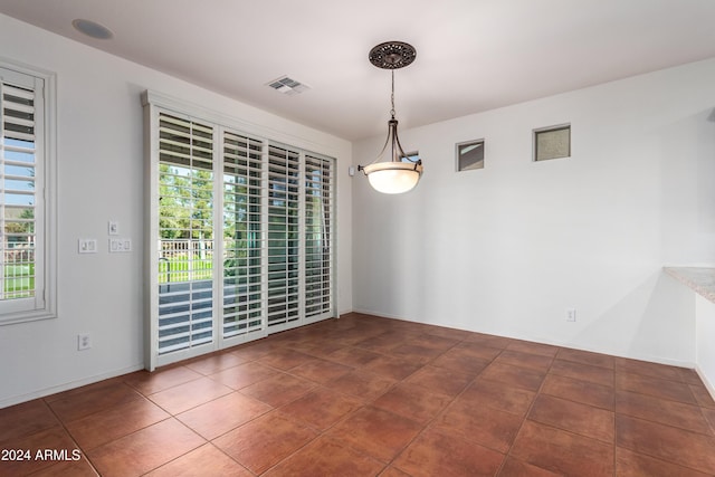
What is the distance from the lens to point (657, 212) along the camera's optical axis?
3127 millimetres

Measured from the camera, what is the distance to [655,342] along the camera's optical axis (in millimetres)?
3135

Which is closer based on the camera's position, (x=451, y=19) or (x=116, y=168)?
(x=451, y=19)

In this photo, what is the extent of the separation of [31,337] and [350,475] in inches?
96.7

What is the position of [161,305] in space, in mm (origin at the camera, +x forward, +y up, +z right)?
(3035, -598, -1750)

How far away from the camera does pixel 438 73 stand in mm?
3117

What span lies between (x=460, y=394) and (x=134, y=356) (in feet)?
9.02

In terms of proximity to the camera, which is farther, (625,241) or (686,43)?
(625,241)

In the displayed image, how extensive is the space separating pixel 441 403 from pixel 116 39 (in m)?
3.63

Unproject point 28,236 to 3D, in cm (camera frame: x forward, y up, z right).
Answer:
(241, 2, -233)

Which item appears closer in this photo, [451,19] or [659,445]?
[659,445]

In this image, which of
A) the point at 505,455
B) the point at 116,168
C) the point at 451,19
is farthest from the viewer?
the point at 116,168

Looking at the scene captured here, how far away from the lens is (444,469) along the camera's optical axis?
1715mm

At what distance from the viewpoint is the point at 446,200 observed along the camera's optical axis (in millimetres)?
4406

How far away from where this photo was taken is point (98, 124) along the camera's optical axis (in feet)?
9.05

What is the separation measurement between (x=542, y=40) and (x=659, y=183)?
177cm

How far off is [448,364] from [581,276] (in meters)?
1.69

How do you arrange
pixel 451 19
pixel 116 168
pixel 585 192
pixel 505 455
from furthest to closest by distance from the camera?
pixel 585 192 > pixel 116 168 > pixel 451 19 > pixel 505 455

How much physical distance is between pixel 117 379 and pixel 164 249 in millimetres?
1114

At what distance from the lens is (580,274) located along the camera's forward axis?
11.5 feet

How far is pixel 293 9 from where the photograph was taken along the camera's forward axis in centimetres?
227

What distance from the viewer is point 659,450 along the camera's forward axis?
1.87m

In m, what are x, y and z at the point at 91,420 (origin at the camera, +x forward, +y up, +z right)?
(2.16, -1.16, -1.69)
